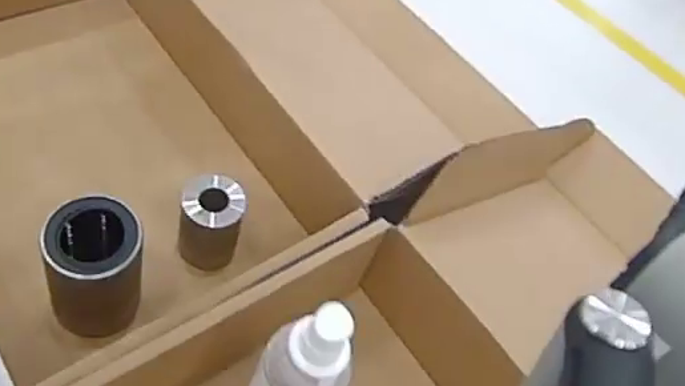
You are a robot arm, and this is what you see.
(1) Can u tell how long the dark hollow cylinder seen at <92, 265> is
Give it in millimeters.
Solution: 81 millimeters
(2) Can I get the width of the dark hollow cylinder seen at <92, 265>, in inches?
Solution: 1.9 inches
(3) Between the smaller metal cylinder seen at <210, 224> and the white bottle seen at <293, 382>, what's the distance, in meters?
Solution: 0.123 meters
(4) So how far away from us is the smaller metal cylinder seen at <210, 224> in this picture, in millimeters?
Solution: 368 millimeters
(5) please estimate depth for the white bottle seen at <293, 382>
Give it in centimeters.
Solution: 26.7 centimeters
